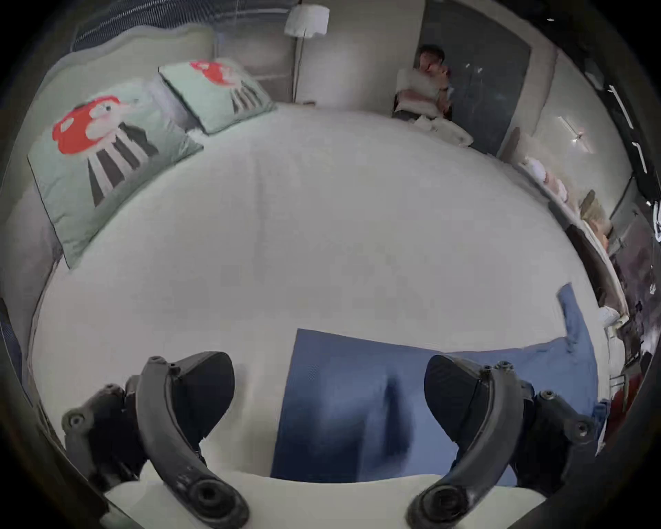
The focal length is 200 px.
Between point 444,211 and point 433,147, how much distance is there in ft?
1.43

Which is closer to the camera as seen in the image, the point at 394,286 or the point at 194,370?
the point at 194,370

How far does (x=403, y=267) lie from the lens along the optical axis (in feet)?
0.66

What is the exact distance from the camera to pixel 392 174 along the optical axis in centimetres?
33.5

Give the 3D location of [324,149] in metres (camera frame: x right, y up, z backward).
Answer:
(-0.015, 0.248, -0.376)

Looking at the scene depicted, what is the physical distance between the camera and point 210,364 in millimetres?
72

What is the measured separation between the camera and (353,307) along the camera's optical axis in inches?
6.62

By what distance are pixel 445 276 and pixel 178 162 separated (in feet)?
1.84

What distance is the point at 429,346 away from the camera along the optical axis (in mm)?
150

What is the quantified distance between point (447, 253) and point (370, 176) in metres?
0.19

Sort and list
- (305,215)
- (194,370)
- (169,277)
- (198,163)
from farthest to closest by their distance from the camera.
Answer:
(198,163)
(305,215)
(169,277)
(194,370)

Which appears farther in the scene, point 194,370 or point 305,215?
point 305,215

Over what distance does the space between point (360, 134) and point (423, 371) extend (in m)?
0.58

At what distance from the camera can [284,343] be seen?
143 millimetres

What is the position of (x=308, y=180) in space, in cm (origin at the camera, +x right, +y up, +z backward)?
(-3.5, 13.2, -28.8)

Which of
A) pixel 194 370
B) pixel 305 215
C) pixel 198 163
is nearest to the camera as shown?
pixel 194 370

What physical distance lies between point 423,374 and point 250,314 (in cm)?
15.3

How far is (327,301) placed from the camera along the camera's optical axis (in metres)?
0.17

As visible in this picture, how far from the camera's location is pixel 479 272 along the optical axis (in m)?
0.21

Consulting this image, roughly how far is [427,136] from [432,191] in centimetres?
54.2

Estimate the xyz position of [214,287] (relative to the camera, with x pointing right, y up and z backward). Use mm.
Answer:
(-110, -22, -165)

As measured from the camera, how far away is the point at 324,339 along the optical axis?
0.15 metres
